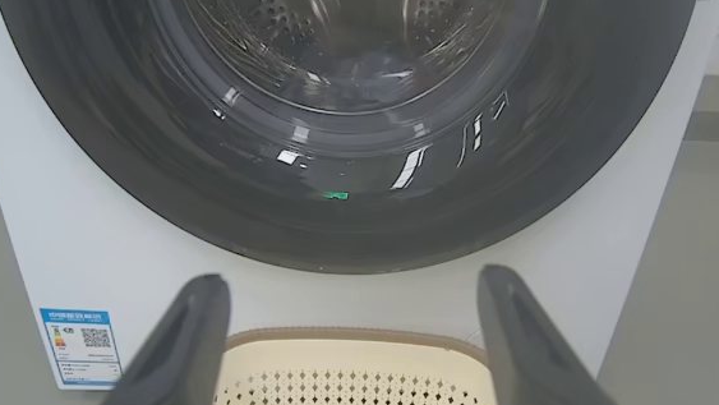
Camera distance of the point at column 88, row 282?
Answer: 576 millimeters
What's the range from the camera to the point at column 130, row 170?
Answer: 477 millimeters
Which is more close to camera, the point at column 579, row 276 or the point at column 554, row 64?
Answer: the point at column 554, row 64
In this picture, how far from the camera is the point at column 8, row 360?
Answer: 694 millimeters
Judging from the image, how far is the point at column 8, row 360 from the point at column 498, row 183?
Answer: 570 millimeters
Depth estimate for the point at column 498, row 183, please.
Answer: 479 millimeters
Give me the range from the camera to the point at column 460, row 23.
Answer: 484 millimeters
